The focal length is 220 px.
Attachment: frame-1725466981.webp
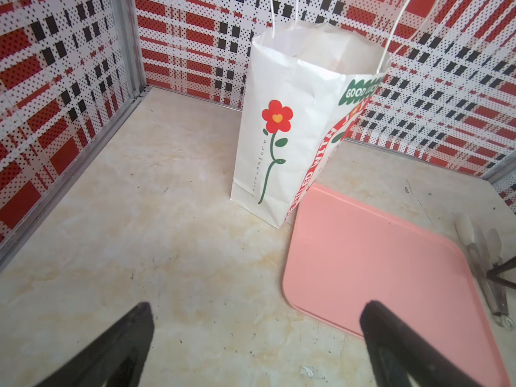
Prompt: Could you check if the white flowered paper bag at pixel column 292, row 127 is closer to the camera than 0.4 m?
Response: yes

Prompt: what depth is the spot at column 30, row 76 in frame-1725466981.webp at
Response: 0.328 m.

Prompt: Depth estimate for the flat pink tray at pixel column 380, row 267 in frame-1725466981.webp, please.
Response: 0.416 m.

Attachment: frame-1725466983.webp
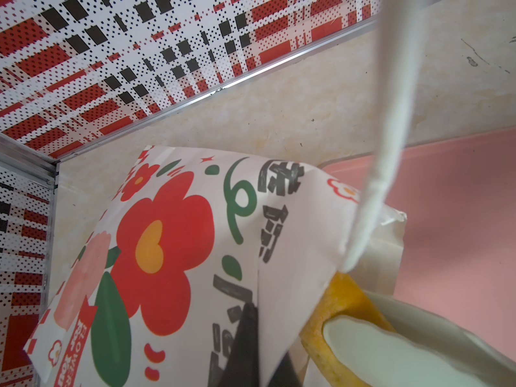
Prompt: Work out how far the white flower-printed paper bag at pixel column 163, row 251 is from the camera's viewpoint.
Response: Maybe 0.139 m.

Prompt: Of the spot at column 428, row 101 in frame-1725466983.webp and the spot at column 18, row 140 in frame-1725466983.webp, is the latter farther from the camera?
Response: yes

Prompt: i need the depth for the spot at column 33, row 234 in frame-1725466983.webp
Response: The depth is 0.399 m.

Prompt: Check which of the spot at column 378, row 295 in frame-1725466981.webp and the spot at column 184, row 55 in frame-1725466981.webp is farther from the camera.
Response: The spot at column 184, row 55 in frame-1725466981.webp is more distant.

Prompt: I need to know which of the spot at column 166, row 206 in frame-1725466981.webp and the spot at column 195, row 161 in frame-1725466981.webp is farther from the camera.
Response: The spot at column 195, row 161 in frame-1725466981.webp is deeper.

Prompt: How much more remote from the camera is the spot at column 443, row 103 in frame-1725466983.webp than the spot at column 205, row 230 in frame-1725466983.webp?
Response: 0.190 m.

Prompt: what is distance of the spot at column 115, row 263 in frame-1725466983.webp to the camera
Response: The camera is 0.152 m from the spot at column 115, row 263 in frame-1725466983.webp.

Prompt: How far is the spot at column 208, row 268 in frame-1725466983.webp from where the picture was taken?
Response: It's about 0.123 m away.

